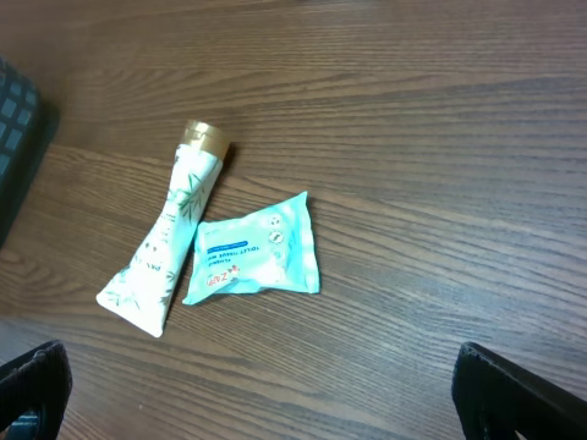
Q1. Going 0.5 metres along the direction the fingers point: short of the teal pouch at column 253, row 248 still?
1: Yes
2: No
A1. 2: No

Q2. Tell me the sideways offset of the teal pouch at column 253, row 248 relative to the end effector. Report lengths in m.
A2. left by 0.006 metres

